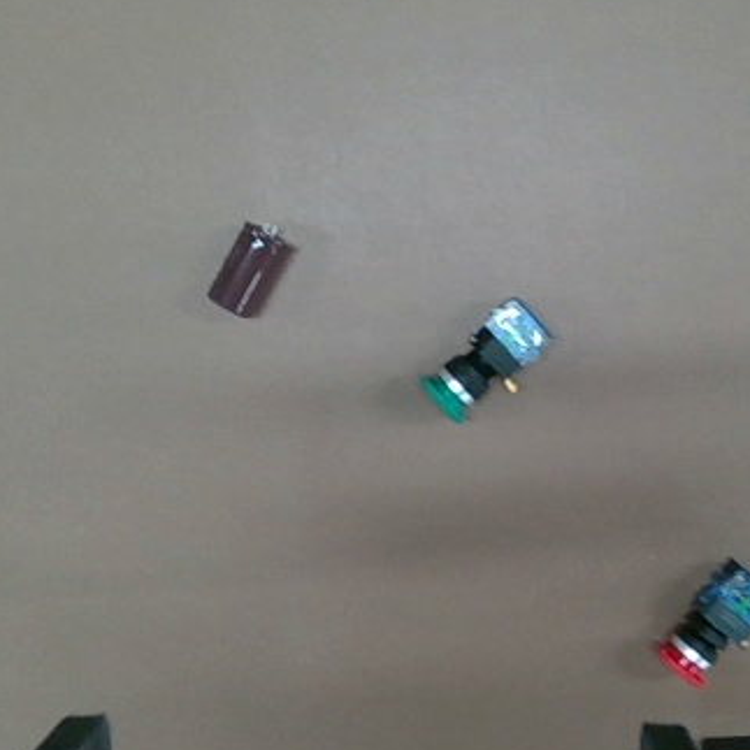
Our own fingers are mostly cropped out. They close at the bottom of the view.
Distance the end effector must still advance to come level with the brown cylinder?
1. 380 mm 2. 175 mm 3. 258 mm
1
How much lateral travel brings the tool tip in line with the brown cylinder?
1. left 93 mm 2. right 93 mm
1
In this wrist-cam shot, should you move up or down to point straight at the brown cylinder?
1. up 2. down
1
